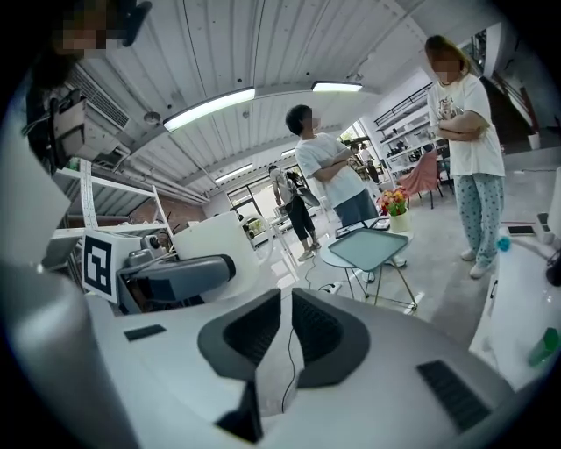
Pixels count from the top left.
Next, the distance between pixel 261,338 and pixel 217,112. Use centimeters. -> 265.9 cm
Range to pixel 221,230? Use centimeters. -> 12.3 cm
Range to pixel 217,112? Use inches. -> 64.6 in
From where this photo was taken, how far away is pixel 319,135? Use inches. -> 38.2 in
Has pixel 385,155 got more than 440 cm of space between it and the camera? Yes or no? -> no
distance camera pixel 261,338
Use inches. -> 3.0 in
